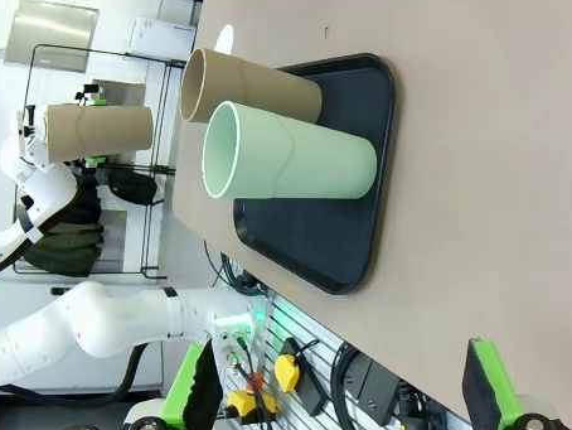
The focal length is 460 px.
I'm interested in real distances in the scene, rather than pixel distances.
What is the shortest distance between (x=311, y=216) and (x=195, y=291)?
1.618ft

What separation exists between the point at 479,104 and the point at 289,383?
62.9cm

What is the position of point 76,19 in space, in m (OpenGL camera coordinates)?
(-1.957, 1.780, -3.641)

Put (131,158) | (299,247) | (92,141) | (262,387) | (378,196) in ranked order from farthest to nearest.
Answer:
(131,158)
(262,387)
(92,141)
(299,247)
(378,196)

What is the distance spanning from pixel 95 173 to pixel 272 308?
3410mm

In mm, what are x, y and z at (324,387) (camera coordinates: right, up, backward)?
(64, -306, -769)

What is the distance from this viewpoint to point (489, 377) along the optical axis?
0.356 ft

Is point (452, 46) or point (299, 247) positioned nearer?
point (452, 46)

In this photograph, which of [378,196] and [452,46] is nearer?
[452,46]

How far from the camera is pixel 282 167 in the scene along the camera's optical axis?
397mm

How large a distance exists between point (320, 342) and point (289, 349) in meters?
0.086

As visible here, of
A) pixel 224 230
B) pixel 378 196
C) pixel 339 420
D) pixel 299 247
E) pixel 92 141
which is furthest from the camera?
pixel 224 230

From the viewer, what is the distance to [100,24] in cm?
375.4

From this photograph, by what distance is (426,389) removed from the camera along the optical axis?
0.383 metres

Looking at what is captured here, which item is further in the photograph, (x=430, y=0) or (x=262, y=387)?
(x=262, y=387)

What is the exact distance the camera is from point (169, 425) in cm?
9.9

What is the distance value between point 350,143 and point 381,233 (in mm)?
95

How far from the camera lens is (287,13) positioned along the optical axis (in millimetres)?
651

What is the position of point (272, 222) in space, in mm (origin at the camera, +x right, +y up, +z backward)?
(-19, -11, -646)

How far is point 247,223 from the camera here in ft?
2.346

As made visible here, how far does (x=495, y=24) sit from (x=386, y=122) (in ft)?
0.477

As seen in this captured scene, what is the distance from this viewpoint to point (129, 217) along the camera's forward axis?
13.868 feet

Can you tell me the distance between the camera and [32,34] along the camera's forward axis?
3484mm
